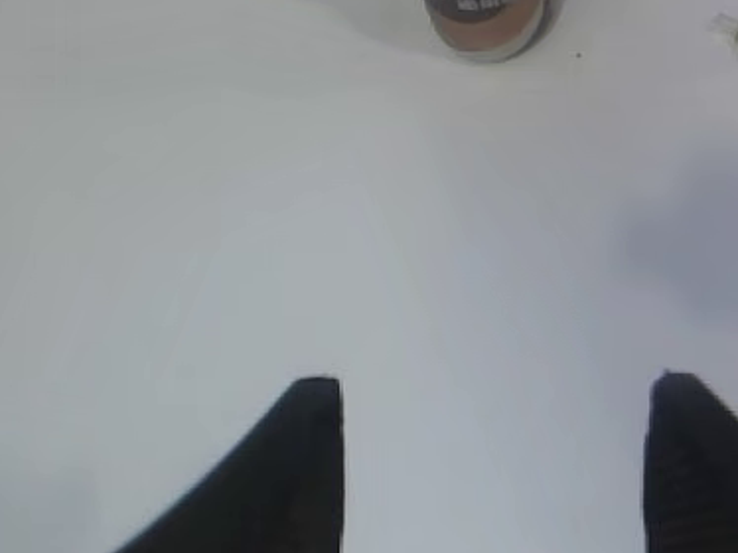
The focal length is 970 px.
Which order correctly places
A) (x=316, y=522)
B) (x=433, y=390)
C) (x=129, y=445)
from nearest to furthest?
(x=316, y=522)
(x=433, y=390)
(x=129, y=445)

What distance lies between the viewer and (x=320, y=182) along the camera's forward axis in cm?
43.4

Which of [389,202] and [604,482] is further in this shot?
[389,202]

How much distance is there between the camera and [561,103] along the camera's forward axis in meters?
0.416

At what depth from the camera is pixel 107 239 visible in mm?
452

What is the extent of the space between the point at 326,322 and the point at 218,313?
1.91 inches

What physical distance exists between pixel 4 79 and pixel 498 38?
0.817 ft

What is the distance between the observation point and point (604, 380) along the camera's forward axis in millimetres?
376

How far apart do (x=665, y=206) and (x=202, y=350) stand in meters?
0.203

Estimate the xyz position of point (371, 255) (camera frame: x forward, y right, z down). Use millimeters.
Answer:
(417, 1, -9)

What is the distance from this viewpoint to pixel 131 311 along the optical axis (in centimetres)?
43.8

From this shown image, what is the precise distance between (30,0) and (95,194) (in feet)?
0.401

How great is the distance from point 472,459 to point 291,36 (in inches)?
8.54

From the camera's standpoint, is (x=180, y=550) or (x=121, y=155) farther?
(x=121, y=155)

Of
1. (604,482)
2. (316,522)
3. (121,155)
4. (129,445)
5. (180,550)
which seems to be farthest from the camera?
(121,155)

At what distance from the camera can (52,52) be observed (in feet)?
1.623

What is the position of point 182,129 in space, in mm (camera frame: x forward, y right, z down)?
(462, -87, -69)

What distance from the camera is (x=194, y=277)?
0.436m

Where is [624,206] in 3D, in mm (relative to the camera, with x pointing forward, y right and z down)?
(394, 106, -29)

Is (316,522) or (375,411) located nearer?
(316,522)

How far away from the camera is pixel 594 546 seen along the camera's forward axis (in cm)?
35.9

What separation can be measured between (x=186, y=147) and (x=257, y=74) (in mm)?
47

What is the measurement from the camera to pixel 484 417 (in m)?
0.384
